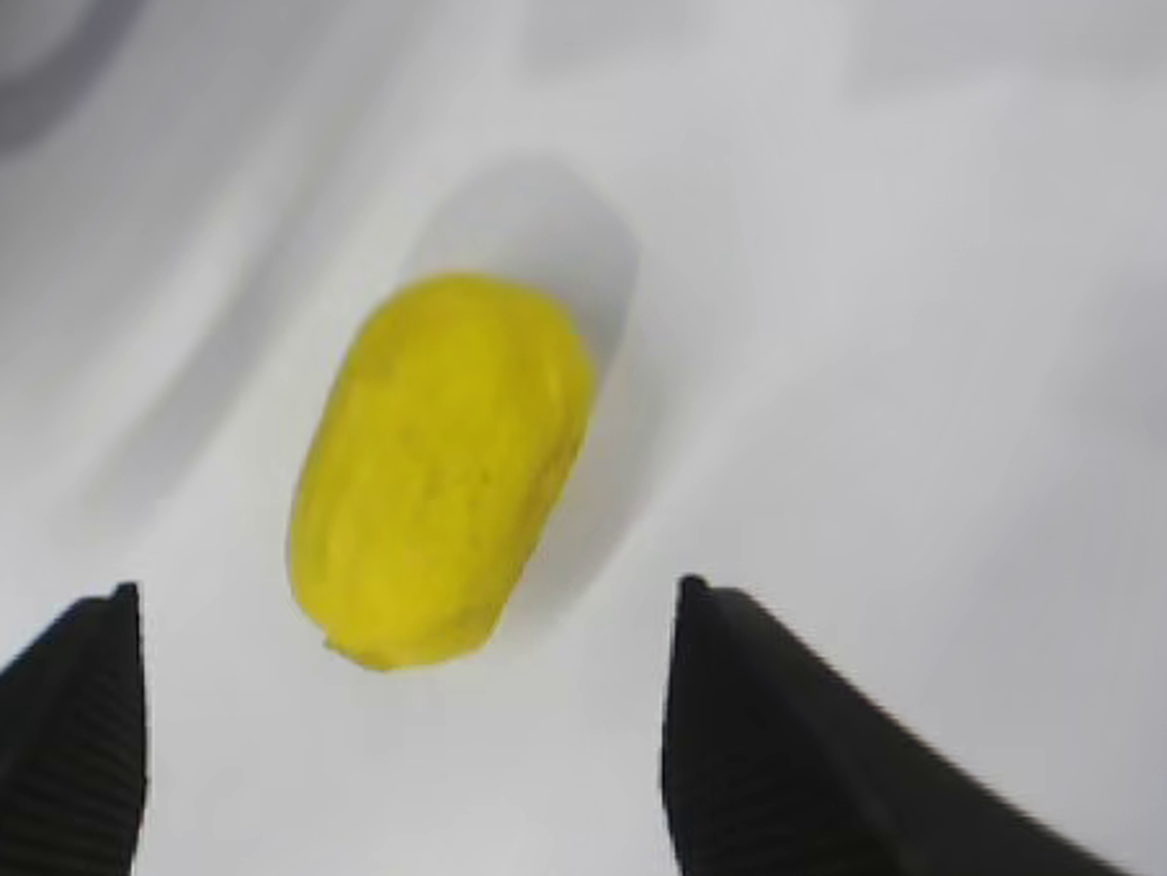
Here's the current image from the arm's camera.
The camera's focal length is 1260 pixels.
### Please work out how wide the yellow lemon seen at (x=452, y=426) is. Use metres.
0.038 metres

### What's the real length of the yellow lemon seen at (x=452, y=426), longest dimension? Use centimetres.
6.4 centimetres

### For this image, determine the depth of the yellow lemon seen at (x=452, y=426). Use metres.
0.187 metres

